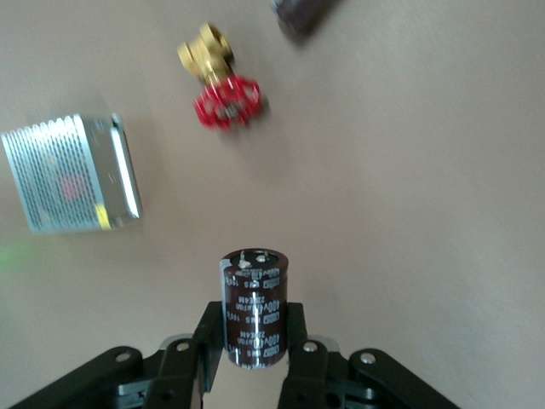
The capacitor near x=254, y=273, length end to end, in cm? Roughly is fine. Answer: 5 centimetres.
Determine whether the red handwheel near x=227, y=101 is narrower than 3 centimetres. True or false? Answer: False.
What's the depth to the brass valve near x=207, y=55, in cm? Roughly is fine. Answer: 25 centimetres.
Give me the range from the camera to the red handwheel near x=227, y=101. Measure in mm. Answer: 234 millimetres.
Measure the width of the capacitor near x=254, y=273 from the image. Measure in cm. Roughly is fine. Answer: 3 centimetres.
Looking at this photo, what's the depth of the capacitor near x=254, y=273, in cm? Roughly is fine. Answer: 14 centimetres.
